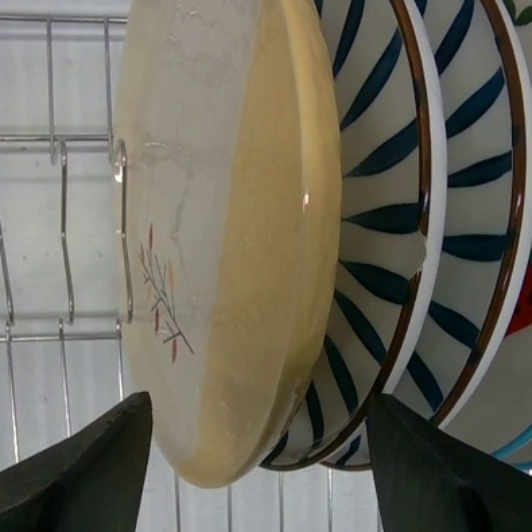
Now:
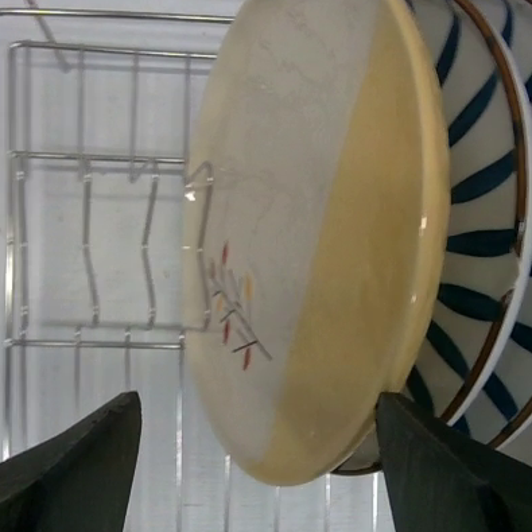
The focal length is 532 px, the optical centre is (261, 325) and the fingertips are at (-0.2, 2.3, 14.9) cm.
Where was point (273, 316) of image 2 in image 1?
[194, 306]
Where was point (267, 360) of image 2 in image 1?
[190, 353]
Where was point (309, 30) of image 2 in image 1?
out of view
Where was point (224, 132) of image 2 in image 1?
[142, 106]
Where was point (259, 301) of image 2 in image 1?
[181, 289]
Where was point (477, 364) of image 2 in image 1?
[391, 350]
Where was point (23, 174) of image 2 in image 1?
out of view
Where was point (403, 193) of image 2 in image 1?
[291, 179]
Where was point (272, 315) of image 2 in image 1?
[193, 305]
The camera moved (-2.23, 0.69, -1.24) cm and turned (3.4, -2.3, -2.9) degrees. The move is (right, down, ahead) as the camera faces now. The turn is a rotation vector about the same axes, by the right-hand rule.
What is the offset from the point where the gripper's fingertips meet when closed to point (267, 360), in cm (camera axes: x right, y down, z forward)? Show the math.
In image 1: (190, 353)
Lens distortion: small
With the camera's turn undone = (190, 353) rotated by (-3.4, 2.3, 2.9) degrees = (209, 381)
Parallax in x = 209 − 267 = -58 px
Pixels from centre = 209 − 261 = -52 px
Depth = (focal length × move right − pixels from centre × move ahead) / parallax = (532 × (-2.23) − (-52) × (-1.24)) / (-58) = (-1186.36 − 64.48) / (-58) = -1250.84 / (-58) = 21.6 cm
Right of the camera = (x − centre x) × depth / focal length = (267 − 261) × 21.6 / 532 = 0.2 cm
Down from the camera = (y − centre y) × depth / focal length = (360 − 325) × 21.6 / 532 = 1.4 cm
Offset = (right, down, depth) − fingertips = (0.2, 1.4, 21.6) − (-0.2, 2.3, 14.9) = (0.4, -0.9, 6.7) cm
Between the fingers? no
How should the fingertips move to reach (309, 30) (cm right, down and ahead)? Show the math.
In image 1: out of view, so can't triangulate
Depth ≈ 18.1 cm
Right of the camera ≈ 1.6 cm
Down from the camera ≈ -10.2 cm
Offset = (right, down, depth) − fingertips = (1.6, -10.2, 18.1) − (-0.2, 2.3, 14.9) = (1.8, -12.5, 3.2) cm
Between the fingers? no
